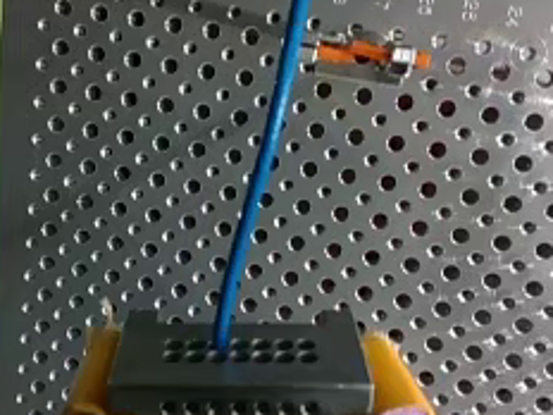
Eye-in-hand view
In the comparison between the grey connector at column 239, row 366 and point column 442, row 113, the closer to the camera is the grey connector at column 239, row 366.
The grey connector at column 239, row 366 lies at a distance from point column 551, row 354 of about 0.303 m.
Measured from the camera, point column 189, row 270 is 0.394 m away.
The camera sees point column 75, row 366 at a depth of 0.422 m.
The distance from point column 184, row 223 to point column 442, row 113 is 0.145 m.
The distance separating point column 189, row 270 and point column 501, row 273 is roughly 0.163 m.
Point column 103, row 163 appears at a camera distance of 0.388 m.
